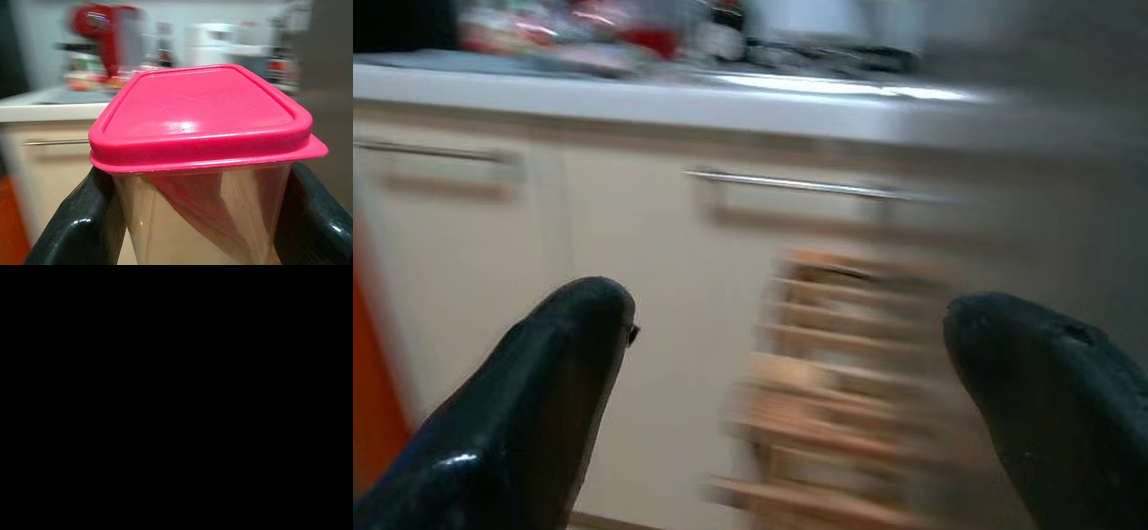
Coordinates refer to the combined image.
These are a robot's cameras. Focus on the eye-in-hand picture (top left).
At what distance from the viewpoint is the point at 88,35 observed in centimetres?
82.8

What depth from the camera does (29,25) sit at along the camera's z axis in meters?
0.951

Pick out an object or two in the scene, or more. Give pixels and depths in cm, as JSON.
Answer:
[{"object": "lid", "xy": [204, 111], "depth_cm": 7.2}]

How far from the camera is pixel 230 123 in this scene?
6.2 cm

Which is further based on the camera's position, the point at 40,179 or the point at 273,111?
the point at 40,179

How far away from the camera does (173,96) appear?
0.088m

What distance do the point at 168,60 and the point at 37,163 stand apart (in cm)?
61.9

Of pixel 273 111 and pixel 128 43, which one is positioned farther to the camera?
pixel 128 43

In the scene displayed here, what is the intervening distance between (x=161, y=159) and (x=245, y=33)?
97.3 cm

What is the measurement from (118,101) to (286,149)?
6.0cm

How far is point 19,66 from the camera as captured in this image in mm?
872

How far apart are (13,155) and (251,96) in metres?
0.651

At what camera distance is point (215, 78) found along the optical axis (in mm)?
107

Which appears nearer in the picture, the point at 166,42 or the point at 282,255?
the point at 282,255

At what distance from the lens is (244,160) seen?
0.185 ft

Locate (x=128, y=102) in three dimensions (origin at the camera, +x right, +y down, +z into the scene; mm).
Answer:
(-19, -11, 86)

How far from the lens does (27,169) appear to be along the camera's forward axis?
57.4 cm

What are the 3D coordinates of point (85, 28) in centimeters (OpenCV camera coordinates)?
(-33.7, -38.1, 81.2)
